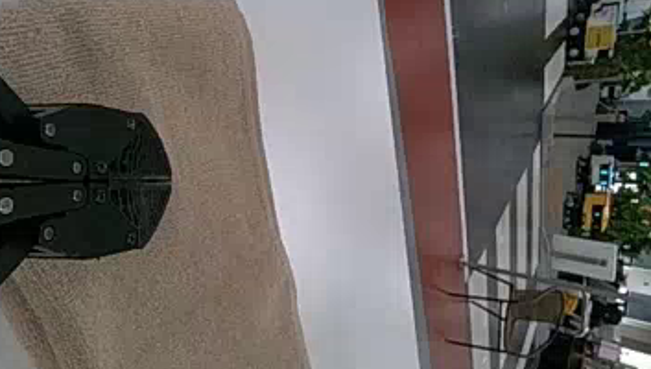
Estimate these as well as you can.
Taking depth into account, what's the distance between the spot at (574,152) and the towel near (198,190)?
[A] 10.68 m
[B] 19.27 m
[A]
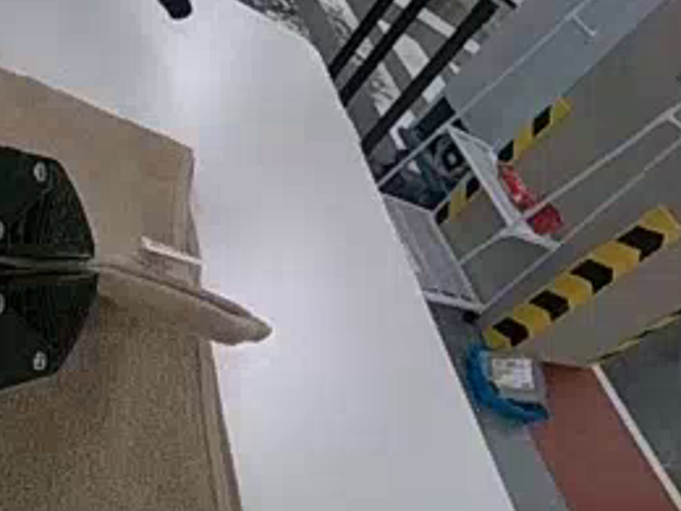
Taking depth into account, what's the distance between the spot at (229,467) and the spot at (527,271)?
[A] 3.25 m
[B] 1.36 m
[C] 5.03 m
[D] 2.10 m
[D]
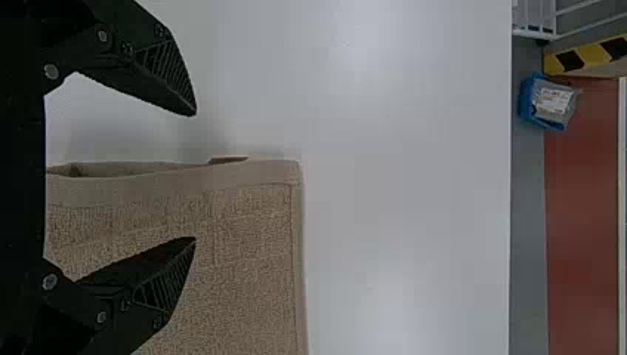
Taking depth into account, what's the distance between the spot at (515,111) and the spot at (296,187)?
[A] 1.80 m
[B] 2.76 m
[A]
